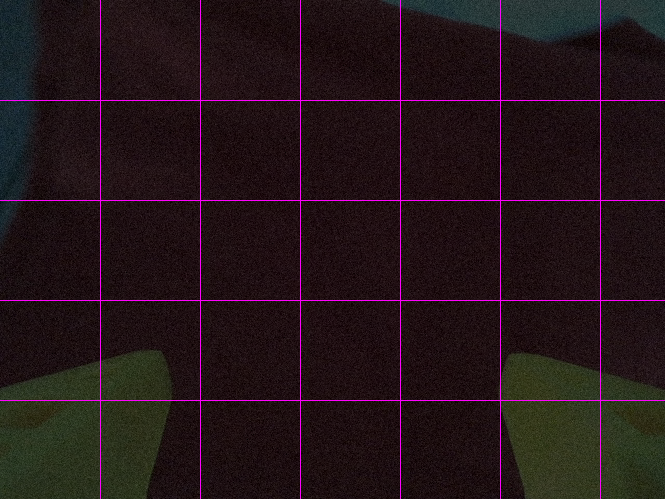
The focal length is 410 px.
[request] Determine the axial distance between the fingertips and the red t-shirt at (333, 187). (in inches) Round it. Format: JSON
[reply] {"result_in": 4}
